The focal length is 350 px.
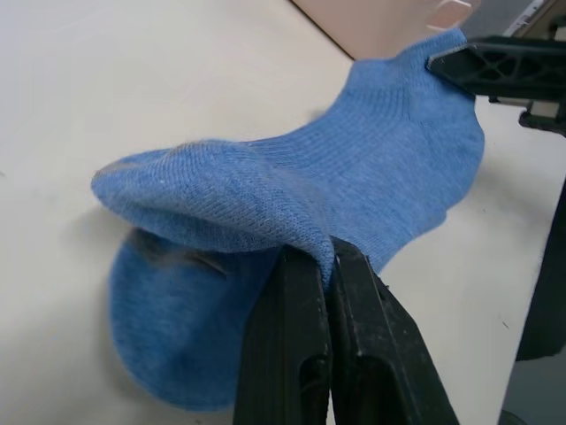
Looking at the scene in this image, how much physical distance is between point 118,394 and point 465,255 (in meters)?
0.188

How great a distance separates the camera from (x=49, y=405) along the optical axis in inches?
3.37

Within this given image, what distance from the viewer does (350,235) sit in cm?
13.1

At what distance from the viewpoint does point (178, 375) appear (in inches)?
3.58

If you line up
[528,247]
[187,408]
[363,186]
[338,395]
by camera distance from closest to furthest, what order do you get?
[338,395], [187,408], [363,186], [528,247]

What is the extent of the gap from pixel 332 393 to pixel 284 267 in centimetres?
2.5

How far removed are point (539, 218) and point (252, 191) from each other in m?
0.299

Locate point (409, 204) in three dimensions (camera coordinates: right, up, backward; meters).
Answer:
(0.056, 0.002, -0.153)

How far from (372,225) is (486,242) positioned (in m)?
0.130

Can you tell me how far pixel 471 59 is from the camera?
6.81 inches

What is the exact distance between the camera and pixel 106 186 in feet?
0.316

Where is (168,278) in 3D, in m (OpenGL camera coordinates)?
(-0.034, -0.021, -0.106)

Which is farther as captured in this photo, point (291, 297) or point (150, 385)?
point (150, 385)

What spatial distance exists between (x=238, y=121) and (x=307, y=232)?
133 mm

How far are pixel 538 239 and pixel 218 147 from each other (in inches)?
10.68

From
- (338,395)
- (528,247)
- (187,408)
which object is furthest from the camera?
(528,247)

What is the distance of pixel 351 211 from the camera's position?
14.0 cm

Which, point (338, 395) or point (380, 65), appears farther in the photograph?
point (380, 65)

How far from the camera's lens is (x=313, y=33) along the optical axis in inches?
13.30

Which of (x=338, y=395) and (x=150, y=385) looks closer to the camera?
(x=338, y=395)

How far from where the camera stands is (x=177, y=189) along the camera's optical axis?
3.03 inches

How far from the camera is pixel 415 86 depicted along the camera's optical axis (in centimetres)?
17.7

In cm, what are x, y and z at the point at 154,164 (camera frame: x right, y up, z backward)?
(-3.0, 1.1, -8.4)
